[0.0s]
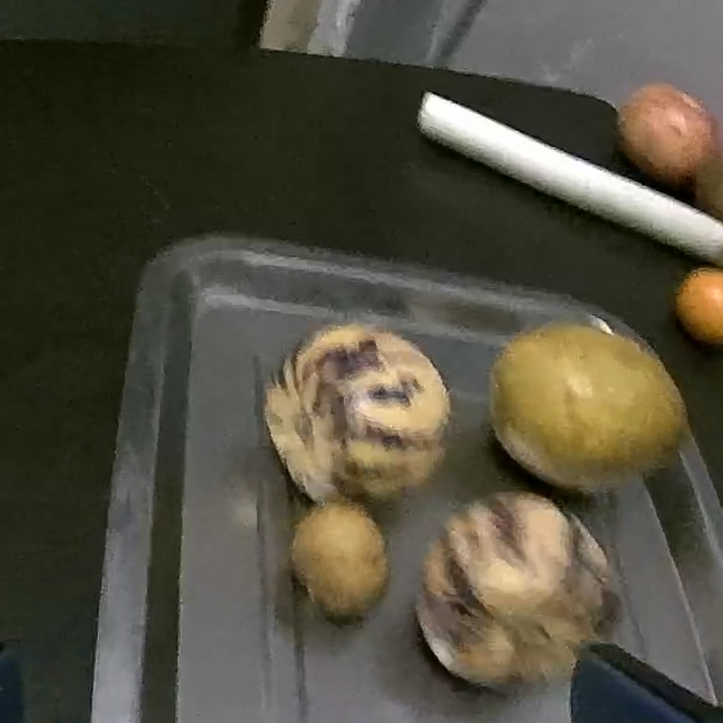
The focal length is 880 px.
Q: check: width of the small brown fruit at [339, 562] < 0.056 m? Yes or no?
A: yes
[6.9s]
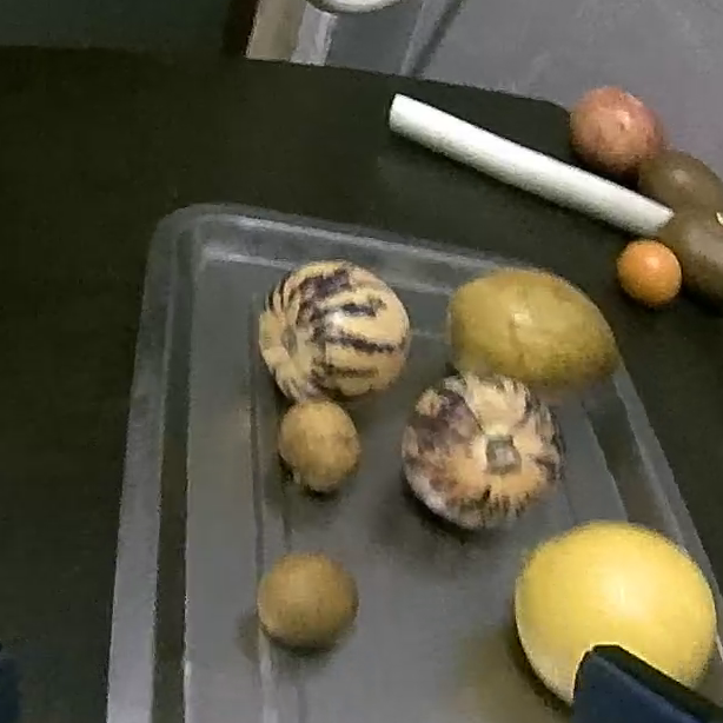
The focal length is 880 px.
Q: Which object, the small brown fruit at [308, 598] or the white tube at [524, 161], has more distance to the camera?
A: Farther: the white tube
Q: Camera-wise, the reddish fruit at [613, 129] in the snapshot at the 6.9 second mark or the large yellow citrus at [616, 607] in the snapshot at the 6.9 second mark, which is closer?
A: The large yellow citrus is closer.
